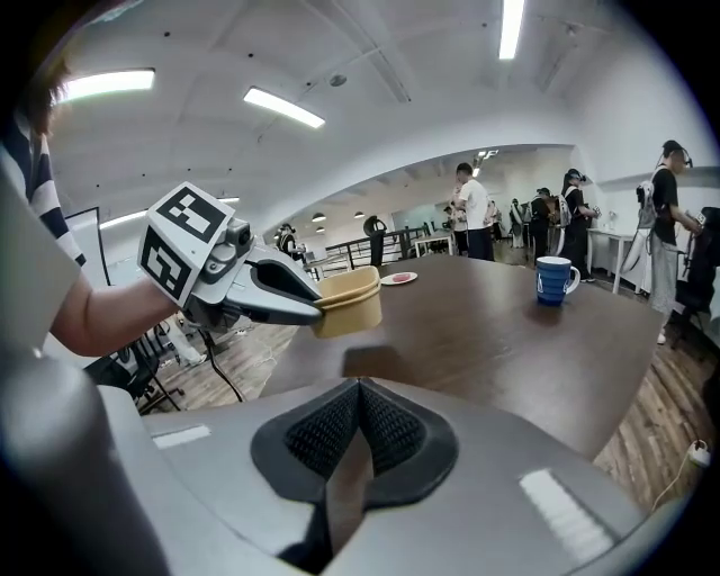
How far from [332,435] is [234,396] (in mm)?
1920

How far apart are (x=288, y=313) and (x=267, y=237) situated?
5.919 m

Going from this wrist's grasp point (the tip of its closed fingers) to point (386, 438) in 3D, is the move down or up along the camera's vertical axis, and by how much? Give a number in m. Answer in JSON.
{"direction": "down", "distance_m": 0.026}

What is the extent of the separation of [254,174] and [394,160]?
3.721 m

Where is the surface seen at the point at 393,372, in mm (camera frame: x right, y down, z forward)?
(49, 127, 243)

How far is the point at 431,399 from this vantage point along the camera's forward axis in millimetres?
71

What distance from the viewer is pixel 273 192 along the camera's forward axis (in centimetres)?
411.9

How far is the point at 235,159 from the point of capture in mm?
2743

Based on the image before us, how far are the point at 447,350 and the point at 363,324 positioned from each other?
0.155m

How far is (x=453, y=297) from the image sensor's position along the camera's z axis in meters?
0.433

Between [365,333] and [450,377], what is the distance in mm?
208

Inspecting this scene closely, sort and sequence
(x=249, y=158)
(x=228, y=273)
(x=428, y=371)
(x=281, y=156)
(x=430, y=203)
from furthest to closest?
(x=430, y=203) > (x=281, y=156) > (x=249, y=158) > (x=428, y=371) > (x=228, y=273)

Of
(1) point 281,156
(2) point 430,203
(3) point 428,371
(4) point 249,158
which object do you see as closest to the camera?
(3) point 428,371

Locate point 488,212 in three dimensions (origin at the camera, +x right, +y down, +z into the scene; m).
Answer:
(1.673, -1.024, 1.806)

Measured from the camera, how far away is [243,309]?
0.147 metres

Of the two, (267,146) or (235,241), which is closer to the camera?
(235,241)

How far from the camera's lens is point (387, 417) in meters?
0.074

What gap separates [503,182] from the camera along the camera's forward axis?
12.120 ft

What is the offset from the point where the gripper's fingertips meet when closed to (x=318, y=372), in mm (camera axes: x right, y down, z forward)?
(-67, 93, 171)

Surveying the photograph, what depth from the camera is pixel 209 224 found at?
114 mm

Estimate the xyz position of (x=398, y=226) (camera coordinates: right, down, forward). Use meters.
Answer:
(1.105, -1.859, 4.745)

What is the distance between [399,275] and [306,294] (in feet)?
2.029

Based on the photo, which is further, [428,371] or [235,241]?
[428,371]

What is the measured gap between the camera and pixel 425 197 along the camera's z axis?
4115 millimetres

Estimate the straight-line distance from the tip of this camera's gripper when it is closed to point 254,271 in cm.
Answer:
13.9

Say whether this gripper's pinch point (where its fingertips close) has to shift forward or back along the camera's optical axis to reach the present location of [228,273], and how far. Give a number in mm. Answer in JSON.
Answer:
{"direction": "forward", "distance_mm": 31}

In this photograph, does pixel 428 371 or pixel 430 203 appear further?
pixel 430 203
